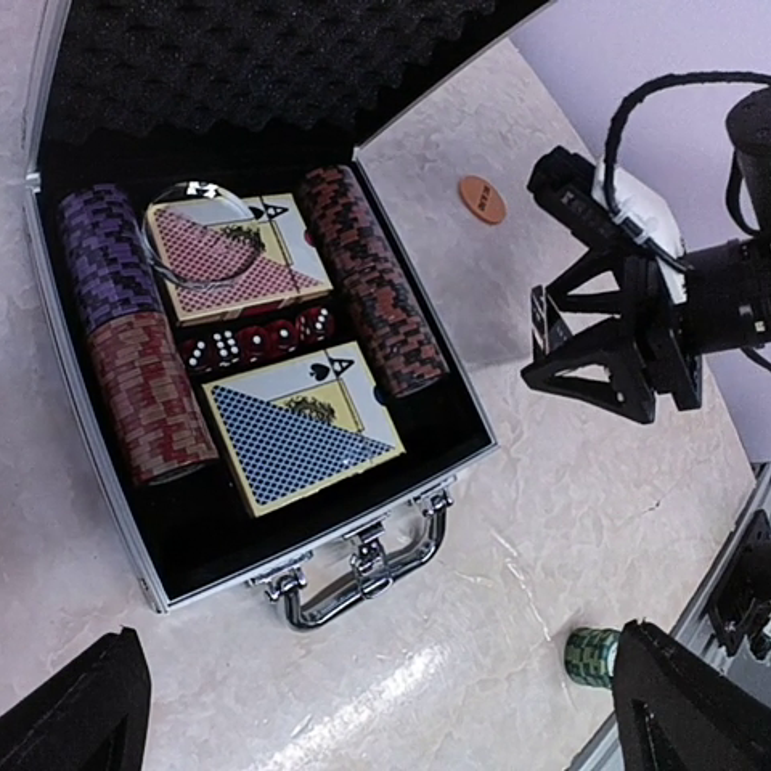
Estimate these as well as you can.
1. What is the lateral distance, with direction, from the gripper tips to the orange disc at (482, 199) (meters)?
0.095 meters to the right
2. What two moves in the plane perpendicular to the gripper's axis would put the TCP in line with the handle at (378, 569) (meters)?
0.003 meters to the right / 0.114 meters down
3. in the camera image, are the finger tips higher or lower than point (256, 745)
higher
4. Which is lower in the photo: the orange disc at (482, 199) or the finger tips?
the finger tips
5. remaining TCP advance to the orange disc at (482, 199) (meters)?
0.415 meters
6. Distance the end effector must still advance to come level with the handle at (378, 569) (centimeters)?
14.2 centimeters
